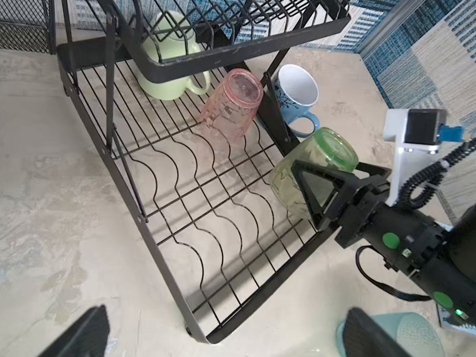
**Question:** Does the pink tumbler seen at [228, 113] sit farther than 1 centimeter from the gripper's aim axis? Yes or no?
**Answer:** yes

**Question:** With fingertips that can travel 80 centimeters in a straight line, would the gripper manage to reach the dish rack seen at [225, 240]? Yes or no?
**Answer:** yes

